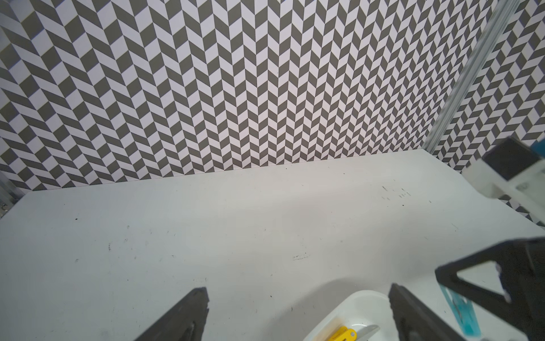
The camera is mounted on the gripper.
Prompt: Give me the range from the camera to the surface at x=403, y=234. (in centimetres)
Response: 41.1 centimetres

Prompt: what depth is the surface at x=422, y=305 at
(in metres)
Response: 0.073 metres

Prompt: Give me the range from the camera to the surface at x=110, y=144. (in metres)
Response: 0.409 metres

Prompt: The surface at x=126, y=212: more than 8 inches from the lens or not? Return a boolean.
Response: true

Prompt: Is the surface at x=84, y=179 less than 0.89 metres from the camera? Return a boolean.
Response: true

